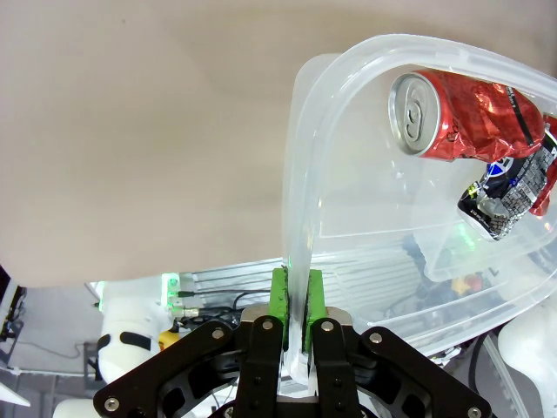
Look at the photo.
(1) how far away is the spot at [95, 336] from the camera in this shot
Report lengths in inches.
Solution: 81.3 in
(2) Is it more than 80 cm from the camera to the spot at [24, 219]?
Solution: No
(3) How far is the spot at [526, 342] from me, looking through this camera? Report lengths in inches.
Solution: 17.3 in
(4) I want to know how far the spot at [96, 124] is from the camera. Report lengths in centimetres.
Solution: 27.9 cm
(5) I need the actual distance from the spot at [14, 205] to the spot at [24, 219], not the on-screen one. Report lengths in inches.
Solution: 1.0 in
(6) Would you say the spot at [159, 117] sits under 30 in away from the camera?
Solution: Yes
